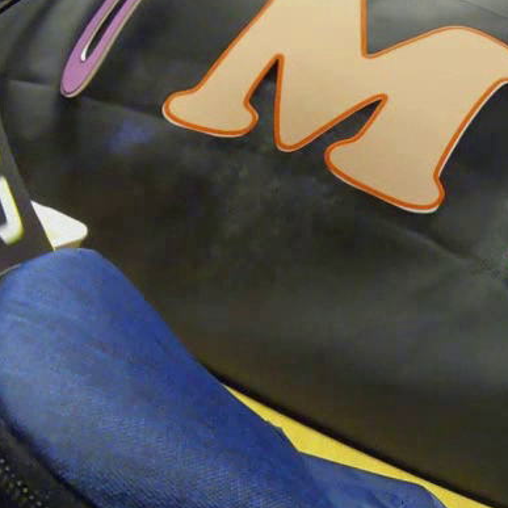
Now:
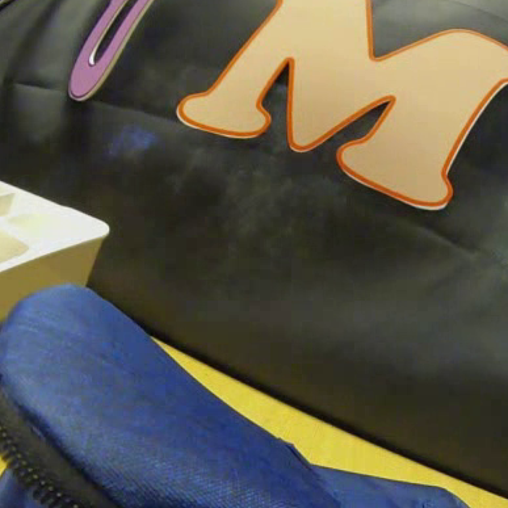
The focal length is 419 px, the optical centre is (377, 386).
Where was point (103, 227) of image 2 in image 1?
[82, 229]
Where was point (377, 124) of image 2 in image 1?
[368, 123]
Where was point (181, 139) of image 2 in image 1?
[168, 137]
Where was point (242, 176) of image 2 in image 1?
[228, 176]
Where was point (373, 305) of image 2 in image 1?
[359, 310]
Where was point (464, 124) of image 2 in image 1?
[458, 124]
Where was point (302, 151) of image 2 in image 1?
[289, 151]
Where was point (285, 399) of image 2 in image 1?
[267, 403]
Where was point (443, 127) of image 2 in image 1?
[436, 128]
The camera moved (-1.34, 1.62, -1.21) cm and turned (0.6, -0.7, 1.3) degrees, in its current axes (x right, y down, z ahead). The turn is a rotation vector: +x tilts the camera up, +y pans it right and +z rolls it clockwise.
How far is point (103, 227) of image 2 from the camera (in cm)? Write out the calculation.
Same point in image 1: (82, 229)
Lens distortion: too large to triangulate
Depth ~ 29.0 cm
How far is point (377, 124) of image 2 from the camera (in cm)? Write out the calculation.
Same point in image 1: (368, 123)
Lens distortion: too large to triangulate
Depth ~ 39.5 cm
